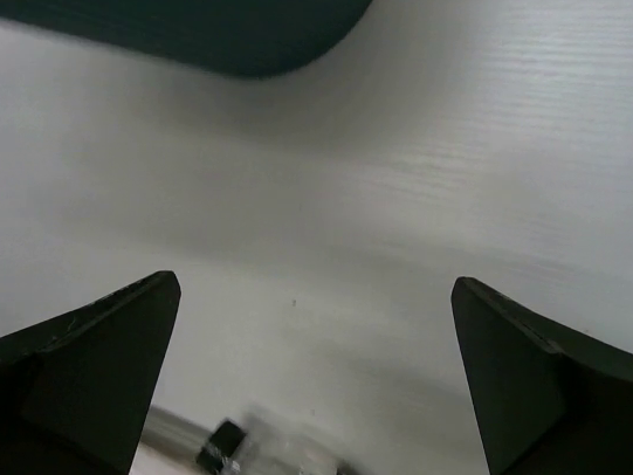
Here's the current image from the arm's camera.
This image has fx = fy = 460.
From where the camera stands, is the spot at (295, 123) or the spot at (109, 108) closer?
the spot at (295, 123)
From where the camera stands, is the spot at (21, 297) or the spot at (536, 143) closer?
the spot at (536, 143)
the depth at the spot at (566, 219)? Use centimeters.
about 22 centimeters
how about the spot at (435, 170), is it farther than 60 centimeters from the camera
no
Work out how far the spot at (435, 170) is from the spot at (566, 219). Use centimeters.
about 7 centimeters
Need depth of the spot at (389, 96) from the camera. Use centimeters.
about 25 centimeters
